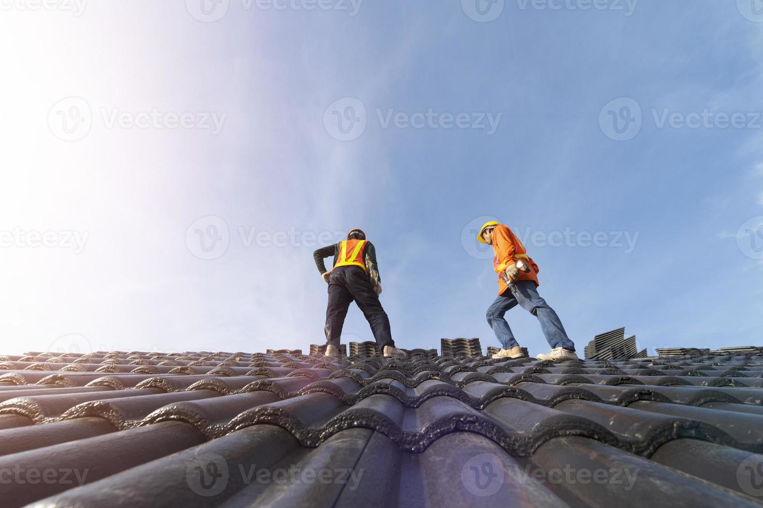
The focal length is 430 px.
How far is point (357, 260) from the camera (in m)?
4.75
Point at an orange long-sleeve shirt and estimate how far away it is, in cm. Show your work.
Position in the image: (509, 256)
Edge pixels: (496, 226), (535, 286)
Size in the image = sqrt((535 - 496)^2 + (286 - 226)^2) = 72 px
Physical size ≈ 77.2 cm
Depth = focal length * physical size / size in the image = 430 * 77.2 / 72 = 461.1 cm
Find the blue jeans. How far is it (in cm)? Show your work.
Position in the image: (534, 309)
Edge pixels: (493, 301), (574, 343)
Size in the image = sqrt((574 - 493)^2 + (343 - 301)^2) = 91 px
Physical size ≈ 93.9 cm
Depth = focal length * physical size / size in the image = 430 * 93.9 / 91 = 443.7 cm
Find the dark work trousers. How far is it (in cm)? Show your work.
Position in the image: (361, 296)
Edge pixels: (333, 269), (382, 351)
Size in the image = sqrt((382 - 333)^2 + (351 - 269)^2) = 96 px
Physical size ≈ 104.4 cm
Depth = focal length * physical size / size in the image = 430 * 104.4 / 96 = 467.6 cm
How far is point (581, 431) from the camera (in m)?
1.57
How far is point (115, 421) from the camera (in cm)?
172.8
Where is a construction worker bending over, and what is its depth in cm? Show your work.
Position in the image: (519, 296)
Edge pixels: (489, 222), (545, 358)
Size in the image = sqrt((545 - 489)^2 + (358 - 222)^2) = 147 px
Physical size ≈ 153.8 cm
Depth = focal length * physical size / size in the image = 430 * 153.8 / 147 = 449.9 cm
